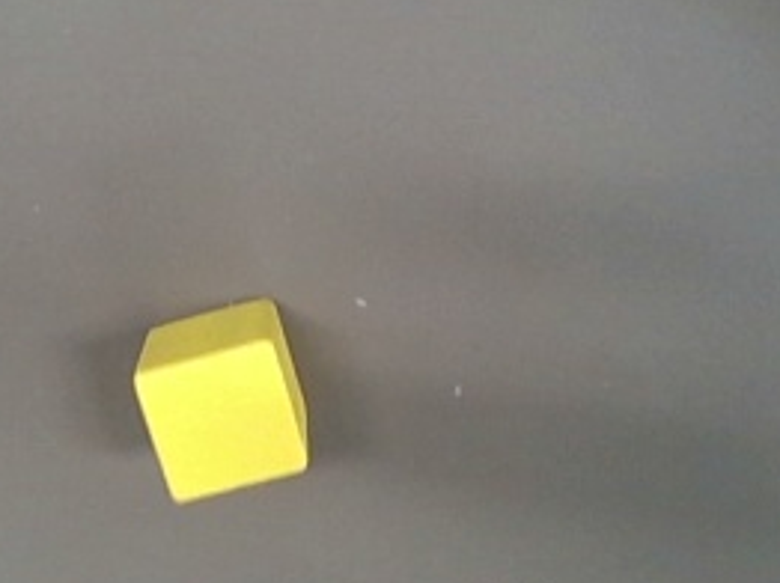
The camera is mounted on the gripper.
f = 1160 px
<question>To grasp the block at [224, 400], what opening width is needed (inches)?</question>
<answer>2.1 inches</answer>
